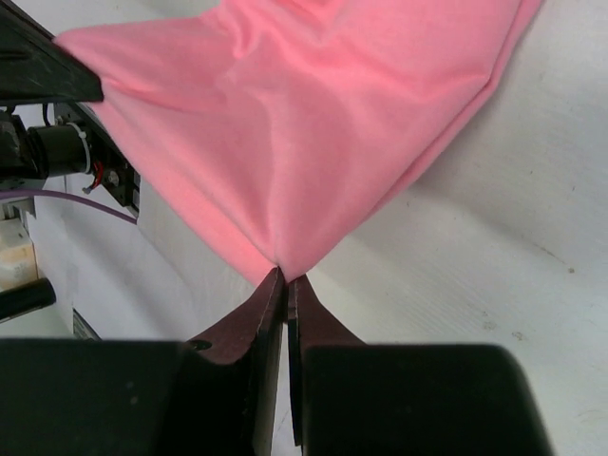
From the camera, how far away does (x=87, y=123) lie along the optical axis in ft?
1.544

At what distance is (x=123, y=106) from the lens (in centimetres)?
19.5

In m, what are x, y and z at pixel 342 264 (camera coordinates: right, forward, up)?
(0.028, 0.274, -0.023)

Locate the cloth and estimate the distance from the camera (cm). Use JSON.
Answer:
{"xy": [304, 124], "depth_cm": 18.0}

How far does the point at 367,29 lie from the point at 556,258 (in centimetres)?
14.9

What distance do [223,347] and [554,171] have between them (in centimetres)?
17.6

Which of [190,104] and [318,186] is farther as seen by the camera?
[190,104]

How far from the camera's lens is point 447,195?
21.0 cm

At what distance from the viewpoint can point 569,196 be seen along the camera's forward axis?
173 mm

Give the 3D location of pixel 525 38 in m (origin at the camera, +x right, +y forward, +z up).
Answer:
(0.100, 0.167, 0.089)

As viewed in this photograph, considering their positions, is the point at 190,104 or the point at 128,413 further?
the point at 190,104

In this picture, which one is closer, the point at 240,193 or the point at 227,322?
the point at 227,322

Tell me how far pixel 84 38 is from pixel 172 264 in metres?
0.292

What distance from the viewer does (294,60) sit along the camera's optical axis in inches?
8.09

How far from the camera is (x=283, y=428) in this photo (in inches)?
2.63

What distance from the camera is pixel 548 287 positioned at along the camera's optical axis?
19.0 centimetres

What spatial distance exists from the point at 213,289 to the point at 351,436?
38.5 cm

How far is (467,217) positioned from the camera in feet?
0.677
